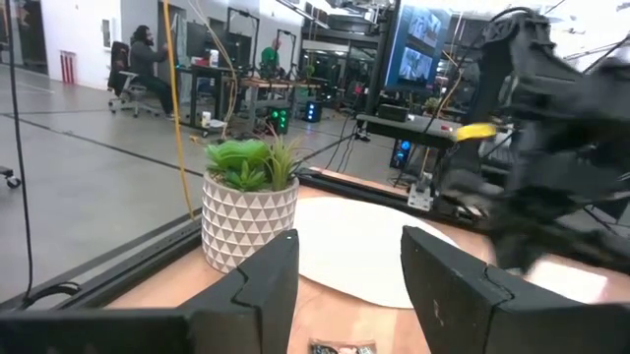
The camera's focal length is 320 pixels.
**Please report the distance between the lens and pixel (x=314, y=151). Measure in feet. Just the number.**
12.0

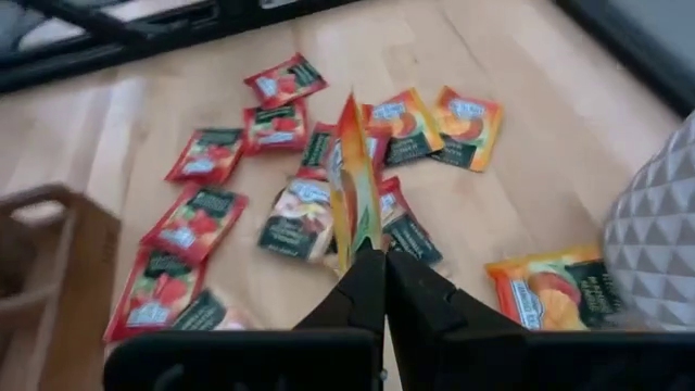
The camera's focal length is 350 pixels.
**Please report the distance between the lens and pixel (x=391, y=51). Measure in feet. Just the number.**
1.3

